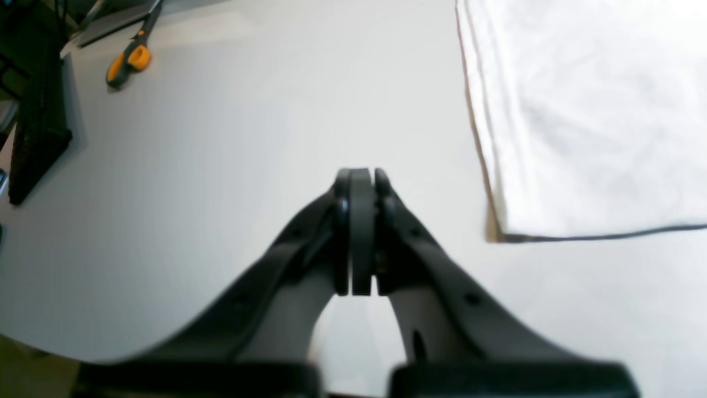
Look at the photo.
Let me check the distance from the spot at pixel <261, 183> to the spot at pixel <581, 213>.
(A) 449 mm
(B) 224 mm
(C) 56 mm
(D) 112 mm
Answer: B
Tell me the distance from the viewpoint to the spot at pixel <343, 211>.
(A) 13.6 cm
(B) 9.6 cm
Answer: B
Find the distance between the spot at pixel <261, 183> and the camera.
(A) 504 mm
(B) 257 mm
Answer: B
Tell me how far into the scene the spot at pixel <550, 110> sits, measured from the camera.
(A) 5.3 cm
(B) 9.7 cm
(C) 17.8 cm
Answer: C
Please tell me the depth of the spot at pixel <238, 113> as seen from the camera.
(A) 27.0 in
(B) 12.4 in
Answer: B
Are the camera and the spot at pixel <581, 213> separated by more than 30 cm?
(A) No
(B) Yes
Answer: A
